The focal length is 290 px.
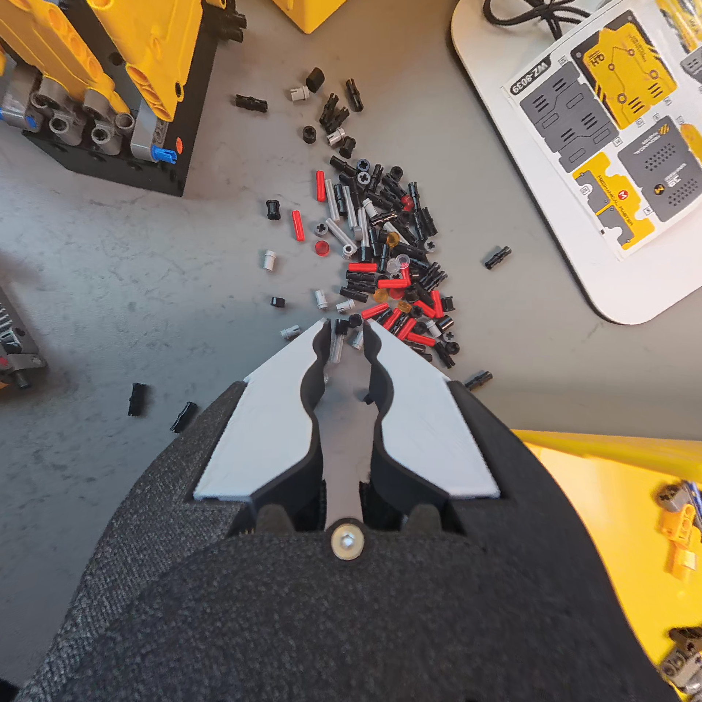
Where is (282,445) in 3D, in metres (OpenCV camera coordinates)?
(-0.017, 0.024, 0.073)

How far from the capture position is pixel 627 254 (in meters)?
0.182

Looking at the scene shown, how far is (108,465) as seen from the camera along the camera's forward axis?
148 millimetres

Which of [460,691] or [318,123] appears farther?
[318,123]

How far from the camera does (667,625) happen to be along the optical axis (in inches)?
6.92

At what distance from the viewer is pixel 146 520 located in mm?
58

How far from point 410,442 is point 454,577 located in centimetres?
3.0

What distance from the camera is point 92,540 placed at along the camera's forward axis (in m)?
0.146

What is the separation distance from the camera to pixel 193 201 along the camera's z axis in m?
0.158

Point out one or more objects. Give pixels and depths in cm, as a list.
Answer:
- sticker sheet (607,159): 17.7 cm

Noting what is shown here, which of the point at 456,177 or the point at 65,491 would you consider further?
the point at 456,177

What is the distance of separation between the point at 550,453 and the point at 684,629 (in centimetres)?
13.2

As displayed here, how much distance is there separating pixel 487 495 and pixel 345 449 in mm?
108

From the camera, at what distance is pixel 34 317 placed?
0.481 feet

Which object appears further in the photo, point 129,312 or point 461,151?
point 461,151

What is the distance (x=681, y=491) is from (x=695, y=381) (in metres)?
0.071

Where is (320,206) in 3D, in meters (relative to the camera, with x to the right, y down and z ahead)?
(-0.017, -0.082, 0.166)

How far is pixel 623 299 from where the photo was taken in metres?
0.181
